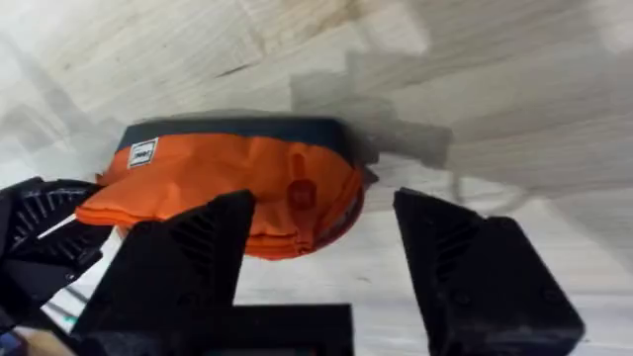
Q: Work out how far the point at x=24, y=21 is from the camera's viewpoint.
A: Its depth is about 30.7 cm.
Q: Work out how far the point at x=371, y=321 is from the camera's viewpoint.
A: Its depth is about 36.5 cm.
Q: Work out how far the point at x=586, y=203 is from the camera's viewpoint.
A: Its depth is about 21.6 cm.
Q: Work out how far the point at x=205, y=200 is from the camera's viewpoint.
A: Its depth is about 22.4 cm.
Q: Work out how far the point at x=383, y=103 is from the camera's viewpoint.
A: Its depth is about 22.8 cm.
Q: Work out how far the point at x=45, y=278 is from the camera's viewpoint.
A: Its depth is about 28.4 cm.
